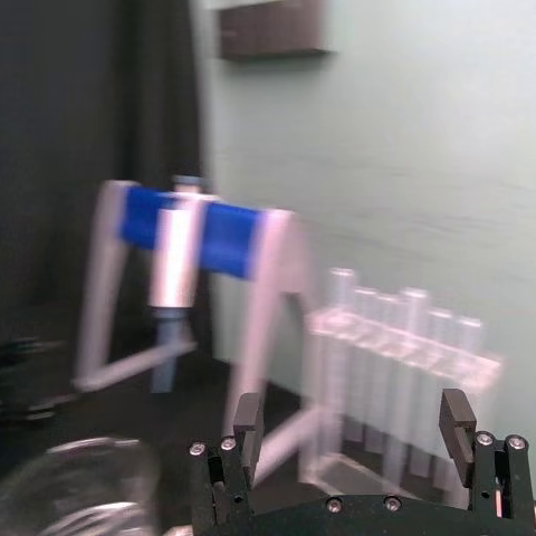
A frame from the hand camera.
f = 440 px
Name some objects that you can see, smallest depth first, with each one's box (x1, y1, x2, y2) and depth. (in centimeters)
1. clear test tube: [365, 295, 400, 453]; 36.7 cm
2. clear test tube: [323, 268, 356, 456]; 38.5 cm
3. white pipette stand: [75, 181, 323, 482]; 45.0 cm

